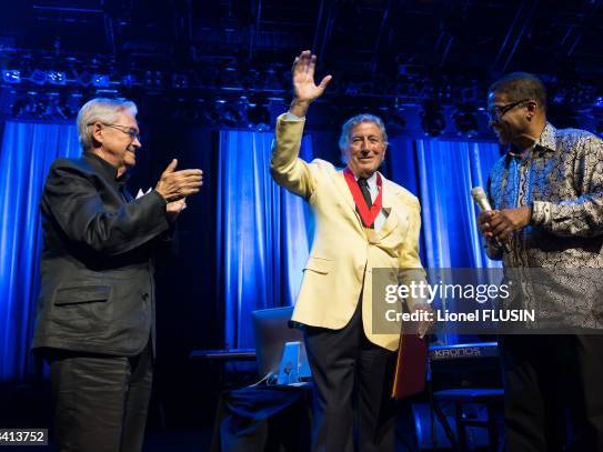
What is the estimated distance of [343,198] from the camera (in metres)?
2.04

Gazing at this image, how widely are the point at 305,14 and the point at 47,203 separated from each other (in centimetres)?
460

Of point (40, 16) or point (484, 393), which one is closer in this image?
point (484, 393)

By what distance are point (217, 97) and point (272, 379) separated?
3.34 metres

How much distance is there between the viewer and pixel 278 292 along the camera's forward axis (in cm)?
555

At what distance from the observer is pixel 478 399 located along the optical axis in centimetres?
251

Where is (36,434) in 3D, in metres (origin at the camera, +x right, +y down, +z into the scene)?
(-1.24, 0.98, 2.44)

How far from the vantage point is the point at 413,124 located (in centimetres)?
624

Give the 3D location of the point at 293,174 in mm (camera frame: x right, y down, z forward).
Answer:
(-29, -193, 1957)

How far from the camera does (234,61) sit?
512 cm

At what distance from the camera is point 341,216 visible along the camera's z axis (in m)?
2.00

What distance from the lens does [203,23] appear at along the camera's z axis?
18.7 ft

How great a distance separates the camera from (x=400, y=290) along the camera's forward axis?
79.9 inches

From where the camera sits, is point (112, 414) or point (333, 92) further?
point (333, 92)

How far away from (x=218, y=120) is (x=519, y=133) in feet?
13.4

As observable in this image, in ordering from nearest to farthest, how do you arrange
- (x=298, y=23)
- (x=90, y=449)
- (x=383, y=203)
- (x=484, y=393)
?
(x=90, y=449)
(x=383, y=203)
(x=484, y=393)
(x=298, y=23)

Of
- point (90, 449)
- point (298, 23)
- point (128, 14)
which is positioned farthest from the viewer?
point (298, 23)

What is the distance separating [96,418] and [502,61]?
18.5 ft

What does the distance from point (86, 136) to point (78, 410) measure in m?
0.94

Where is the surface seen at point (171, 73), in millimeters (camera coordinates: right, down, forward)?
(-1272, -1490, 5095)

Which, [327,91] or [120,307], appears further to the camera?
[327,91]

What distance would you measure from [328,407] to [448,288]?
73 cm

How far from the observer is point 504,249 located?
1.74 meters
